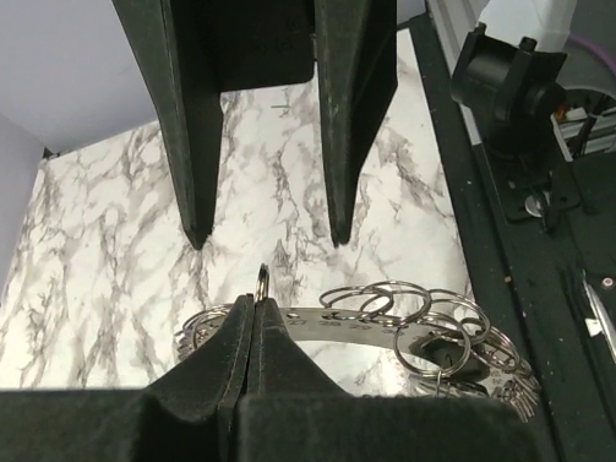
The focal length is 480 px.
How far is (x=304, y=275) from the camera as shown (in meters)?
0.566

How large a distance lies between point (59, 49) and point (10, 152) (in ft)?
0.756

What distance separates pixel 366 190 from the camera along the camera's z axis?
1.941 ft

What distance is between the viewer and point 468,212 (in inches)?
20.93

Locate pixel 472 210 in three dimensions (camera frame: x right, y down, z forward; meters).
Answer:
(0.177, -0.022, 0.532)

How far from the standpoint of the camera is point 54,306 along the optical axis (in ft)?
2.276

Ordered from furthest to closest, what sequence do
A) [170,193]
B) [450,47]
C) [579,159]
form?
[170,193], [450,47], [579,159]

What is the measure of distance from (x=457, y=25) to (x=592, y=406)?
19.53 inches

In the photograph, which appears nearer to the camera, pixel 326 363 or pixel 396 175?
pixel 326 363

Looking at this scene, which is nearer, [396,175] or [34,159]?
[396,175]

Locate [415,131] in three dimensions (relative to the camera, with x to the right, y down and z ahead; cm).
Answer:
(13.3, -12.2, 60.7)

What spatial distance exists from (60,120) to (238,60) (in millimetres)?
827

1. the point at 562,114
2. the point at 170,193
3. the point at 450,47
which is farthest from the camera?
the point at 170,193

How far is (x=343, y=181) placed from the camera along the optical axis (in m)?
0.139

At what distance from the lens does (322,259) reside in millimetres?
568

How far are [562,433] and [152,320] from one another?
0.469 metres

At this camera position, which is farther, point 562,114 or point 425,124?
point 425,124

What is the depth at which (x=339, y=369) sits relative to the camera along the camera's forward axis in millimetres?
497

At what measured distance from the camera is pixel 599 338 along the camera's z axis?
429 mm

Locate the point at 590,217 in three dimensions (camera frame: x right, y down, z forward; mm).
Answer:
(273, -13, 479)

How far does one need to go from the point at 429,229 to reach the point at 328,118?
421mm

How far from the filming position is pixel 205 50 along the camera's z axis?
6.78 inches

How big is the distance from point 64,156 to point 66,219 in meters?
0.163
